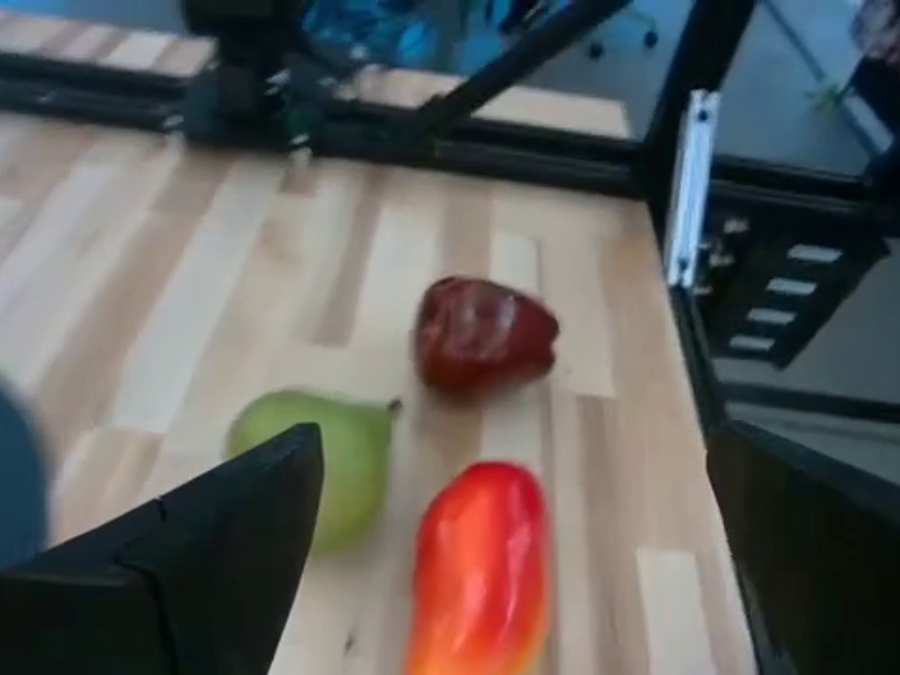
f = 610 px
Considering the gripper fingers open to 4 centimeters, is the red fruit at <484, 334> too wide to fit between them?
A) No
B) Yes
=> B) Yes
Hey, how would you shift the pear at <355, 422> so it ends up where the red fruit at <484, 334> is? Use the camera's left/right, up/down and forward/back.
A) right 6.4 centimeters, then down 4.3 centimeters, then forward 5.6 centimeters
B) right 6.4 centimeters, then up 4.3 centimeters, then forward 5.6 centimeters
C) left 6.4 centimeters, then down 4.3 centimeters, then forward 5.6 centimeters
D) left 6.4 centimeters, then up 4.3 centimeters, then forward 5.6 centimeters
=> B) right 6.4 centimeters, then up 4.3 centimeters, then forward 5.6 centimeters
